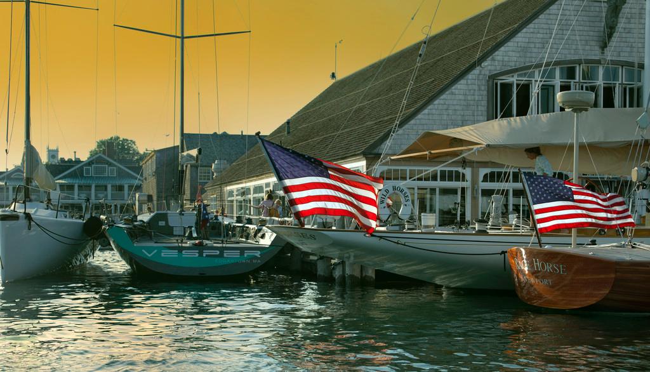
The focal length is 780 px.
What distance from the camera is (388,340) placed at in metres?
12.5

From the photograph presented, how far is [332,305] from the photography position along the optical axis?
16.6m

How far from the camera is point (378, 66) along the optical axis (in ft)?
149

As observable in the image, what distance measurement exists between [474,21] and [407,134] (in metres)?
11.7

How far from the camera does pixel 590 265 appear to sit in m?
13.6

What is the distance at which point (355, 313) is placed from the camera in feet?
50.3

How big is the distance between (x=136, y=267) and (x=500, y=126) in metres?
10.1

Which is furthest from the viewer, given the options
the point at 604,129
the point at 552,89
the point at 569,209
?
the point at 552,89

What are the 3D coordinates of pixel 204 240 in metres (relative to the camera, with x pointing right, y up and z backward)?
(-3.44, -1.55, -22.27)

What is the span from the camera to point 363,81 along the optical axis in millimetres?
44281

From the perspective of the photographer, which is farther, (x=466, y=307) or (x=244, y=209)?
(x=244, y=209)

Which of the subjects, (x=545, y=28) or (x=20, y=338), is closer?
(x=20, y=338)

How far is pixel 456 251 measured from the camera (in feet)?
55.2

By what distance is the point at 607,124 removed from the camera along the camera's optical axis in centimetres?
1814

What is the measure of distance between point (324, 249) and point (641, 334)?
24.7 feet

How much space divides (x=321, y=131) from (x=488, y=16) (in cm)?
970

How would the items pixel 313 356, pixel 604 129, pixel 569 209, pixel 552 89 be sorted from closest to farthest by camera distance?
1. pixel 313 356
2. pixel 569 209
3. pixel 604 129
4. pixel 552 89

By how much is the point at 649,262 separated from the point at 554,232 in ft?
12.6

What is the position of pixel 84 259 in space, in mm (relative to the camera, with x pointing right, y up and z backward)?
(-8424, -2586, -27219)

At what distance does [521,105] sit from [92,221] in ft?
49.5

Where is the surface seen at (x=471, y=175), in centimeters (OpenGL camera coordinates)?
(493, 35, -2620)

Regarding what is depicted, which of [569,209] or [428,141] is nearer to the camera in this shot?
[569,209]

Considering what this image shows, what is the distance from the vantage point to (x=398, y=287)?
20000 millimetres
